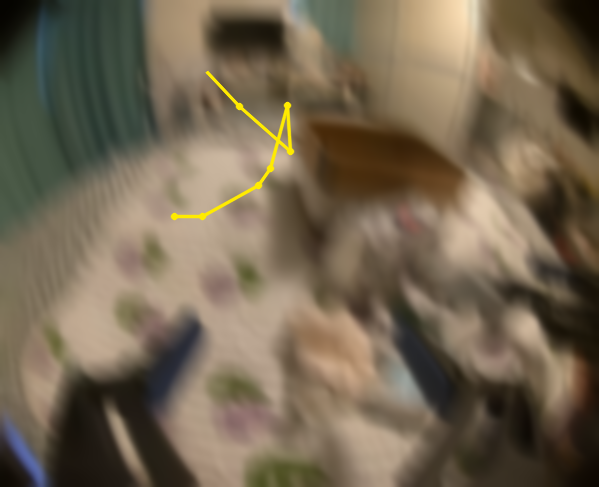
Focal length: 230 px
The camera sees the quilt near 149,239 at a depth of 260 millimetres.
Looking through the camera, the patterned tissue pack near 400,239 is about 174 millimetres away.
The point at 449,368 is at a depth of 61 millimetres.
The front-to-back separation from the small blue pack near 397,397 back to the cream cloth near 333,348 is 45 millimetres.
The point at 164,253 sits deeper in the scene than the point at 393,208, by 57 millimetres.
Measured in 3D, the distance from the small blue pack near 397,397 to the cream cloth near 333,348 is 62 millimetres.
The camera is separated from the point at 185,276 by 242 millimetres.
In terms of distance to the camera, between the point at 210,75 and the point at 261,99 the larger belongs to the point at 261,99.
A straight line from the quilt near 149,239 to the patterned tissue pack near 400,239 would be 290 millimetres long.
